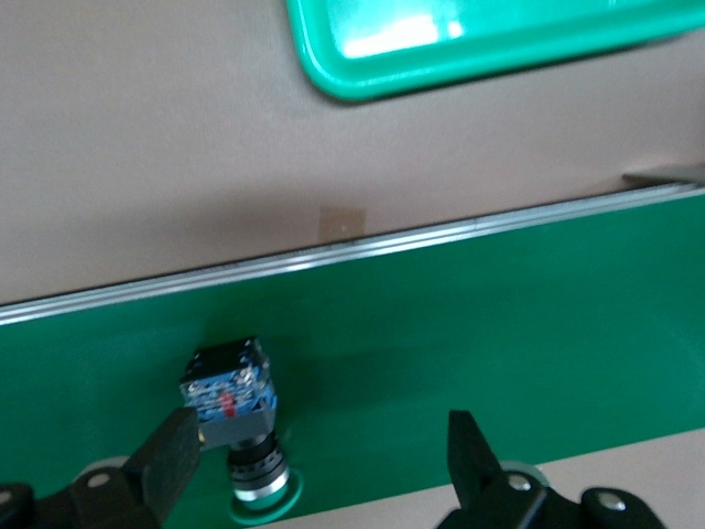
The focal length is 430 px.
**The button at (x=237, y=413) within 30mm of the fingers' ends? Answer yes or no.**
no

